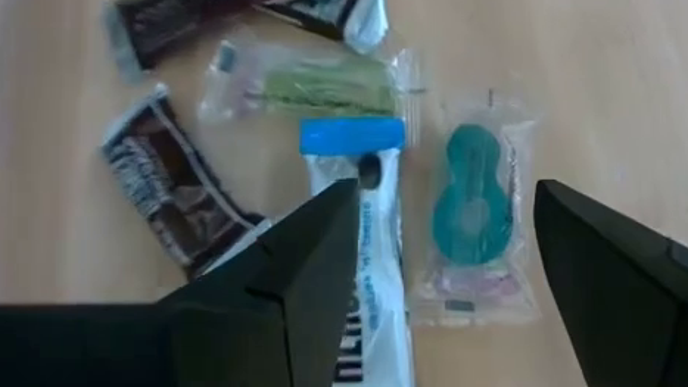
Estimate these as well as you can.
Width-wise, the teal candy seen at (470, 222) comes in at 2 cm.
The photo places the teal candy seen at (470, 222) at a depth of 15 cm.
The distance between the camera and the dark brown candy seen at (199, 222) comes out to 15 cm.
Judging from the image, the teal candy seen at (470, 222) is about 4 cm long.
